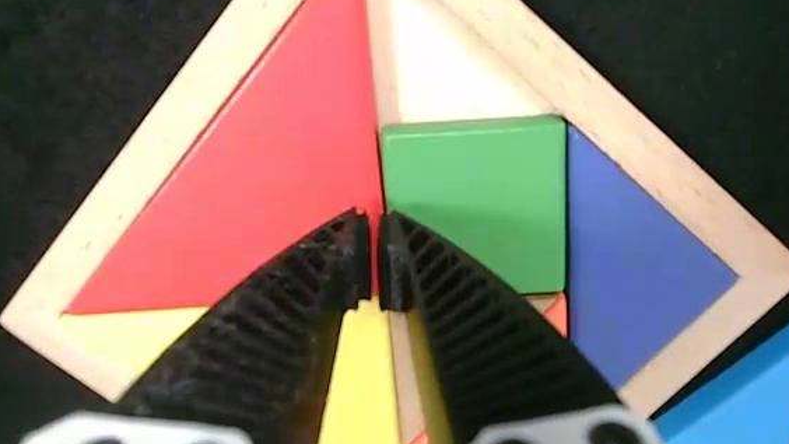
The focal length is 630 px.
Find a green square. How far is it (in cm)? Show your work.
Pixel: (470, 200)
Edge pixels: (386, 205), (565, 205)
Span in pixels = 565 - 386 = 179 px
True span ~ 3.6 cm
Distance = focal length * true span / span in pixels = 630 * 3.6 / 179 = 12.7 cm
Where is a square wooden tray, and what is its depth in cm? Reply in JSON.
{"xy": [526, 30], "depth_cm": 12.5}
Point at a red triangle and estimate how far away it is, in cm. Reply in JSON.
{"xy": [255, 172], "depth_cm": 12.9}
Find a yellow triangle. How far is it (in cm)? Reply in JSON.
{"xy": [121, 338], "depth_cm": 13.9}
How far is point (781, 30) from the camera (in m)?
0.13
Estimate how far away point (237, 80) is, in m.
0.13
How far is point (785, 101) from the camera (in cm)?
13.1
